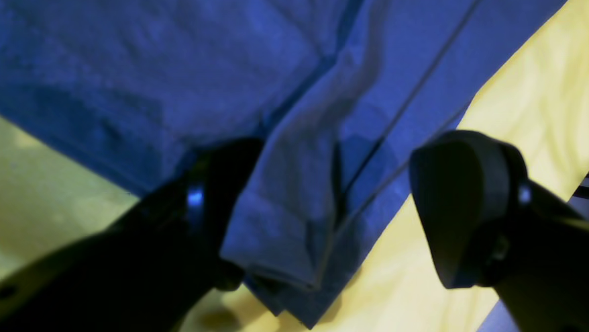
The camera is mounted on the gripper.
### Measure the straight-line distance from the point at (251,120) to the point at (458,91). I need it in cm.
10.1

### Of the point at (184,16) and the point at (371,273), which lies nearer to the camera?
point at (184,16)

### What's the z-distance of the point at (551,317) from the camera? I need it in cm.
6.6

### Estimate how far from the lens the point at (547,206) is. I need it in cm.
7.1

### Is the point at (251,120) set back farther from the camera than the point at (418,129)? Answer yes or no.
No

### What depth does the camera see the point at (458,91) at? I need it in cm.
16.8

